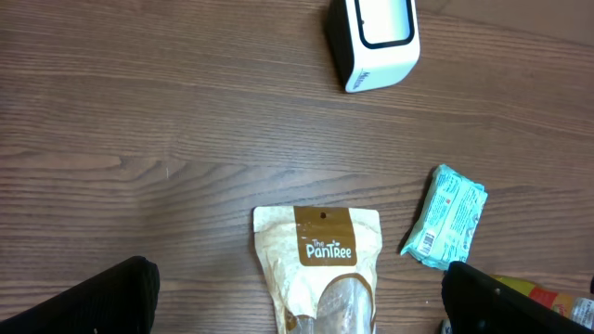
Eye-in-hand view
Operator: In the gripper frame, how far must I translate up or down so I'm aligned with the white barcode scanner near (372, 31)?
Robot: 0.062m up
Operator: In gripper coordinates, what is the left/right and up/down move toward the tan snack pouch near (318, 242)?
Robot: 0.022m right, then 0.137m down
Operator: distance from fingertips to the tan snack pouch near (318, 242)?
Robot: 0.226m
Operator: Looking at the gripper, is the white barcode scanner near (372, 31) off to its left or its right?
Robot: right
